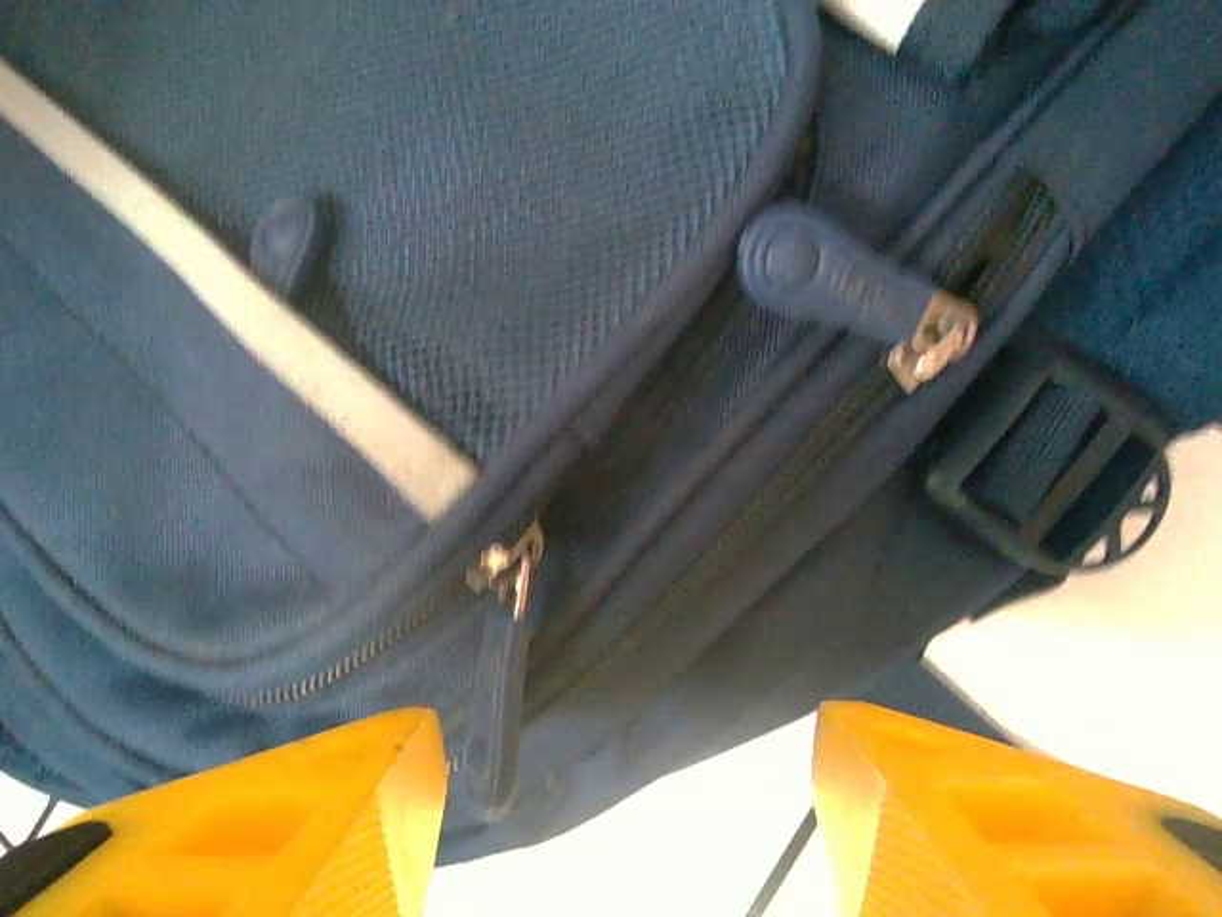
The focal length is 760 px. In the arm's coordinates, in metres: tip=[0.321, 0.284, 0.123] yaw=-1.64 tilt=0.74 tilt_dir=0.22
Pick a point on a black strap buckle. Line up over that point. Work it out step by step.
Black strap buckle: pixel (1070, 480)
Spot straight below the gripper: (700, 709)
Offset right in the image ≈ 0.069 m
Offset up in the image ≈ 0.040 m
Image right, in the arm's axes = (cos(yaw), sin(yaw)) = (cos(-1.64), sin(-1.64)) = (-0.069, -0.998)
Image up, in the arm's axes = (-sin(yaw), cos(yaw)) = (0.998, -0.069)
Move = offset right · image right + offset up · image up = 0.069 · (-0.069, -0.998) + 0.040 · (0.998, -0.069) = (0.035, -0.072) m
Goal = tip + move = (0.321, 0.284) + (0.035, -0.072) = (0.356, 0.212) m
Distance to move = √(0.035² + (-0.072)²) = 0.080 m
Already lined up (within 0.02 m)? 0.080 ≥ 0.02, so no
